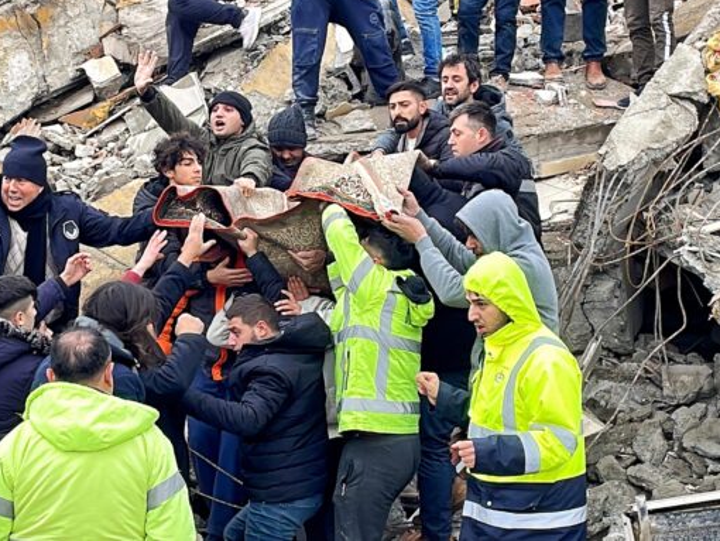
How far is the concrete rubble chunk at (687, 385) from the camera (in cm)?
614.1
